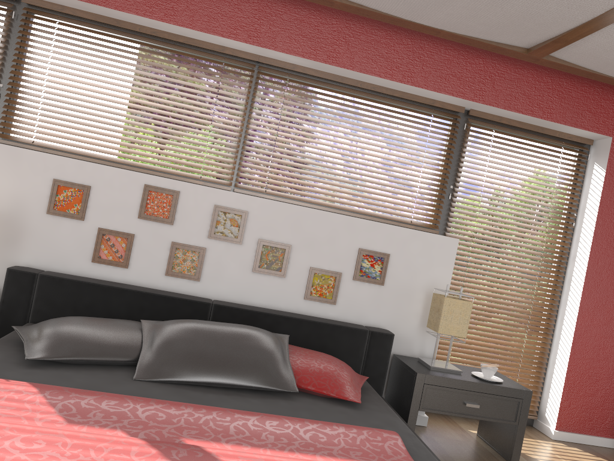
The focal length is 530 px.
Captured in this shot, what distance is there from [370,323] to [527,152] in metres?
1.72

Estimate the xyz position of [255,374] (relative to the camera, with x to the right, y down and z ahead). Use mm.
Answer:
(-226, 634, 2348)

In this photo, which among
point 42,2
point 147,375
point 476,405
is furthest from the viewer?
point 42,2

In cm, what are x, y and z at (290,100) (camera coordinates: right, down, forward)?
(-11, -86, 351)

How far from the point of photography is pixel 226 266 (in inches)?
123

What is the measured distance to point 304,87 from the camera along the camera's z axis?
3.52 meters

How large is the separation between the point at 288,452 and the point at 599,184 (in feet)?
9.97

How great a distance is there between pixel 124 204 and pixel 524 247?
2.73 m

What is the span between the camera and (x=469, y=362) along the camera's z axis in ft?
12.2

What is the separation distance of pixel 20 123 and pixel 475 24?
269 centimetres

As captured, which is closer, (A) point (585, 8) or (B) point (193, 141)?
(A) point (585, 8)

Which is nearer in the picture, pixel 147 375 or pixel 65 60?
pixel 147 375

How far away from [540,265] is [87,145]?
3.15 metres

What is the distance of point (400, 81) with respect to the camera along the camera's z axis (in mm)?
3383

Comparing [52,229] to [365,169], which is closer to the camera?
[52,229]

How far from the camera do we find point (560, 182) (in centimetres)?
379

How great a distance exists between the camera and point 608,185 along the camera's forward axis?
3.65 meters

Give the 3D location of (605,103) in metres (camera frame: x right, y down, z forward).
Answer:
(2.04, -0.87, 3.63)

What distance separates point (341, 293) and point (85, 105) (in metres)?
1.94

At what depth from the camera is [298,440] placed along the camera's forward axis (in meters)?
1.84

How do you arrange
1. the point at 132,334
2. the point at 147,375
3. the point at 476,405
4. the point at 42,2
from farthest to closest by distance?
1. the point at 42,2
2. the point at 476,405
3. the point at 132,334
4. the point at 147,375

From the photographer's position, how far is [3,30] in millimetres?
3195

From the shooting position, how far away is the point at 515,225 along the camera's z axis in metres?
3.80
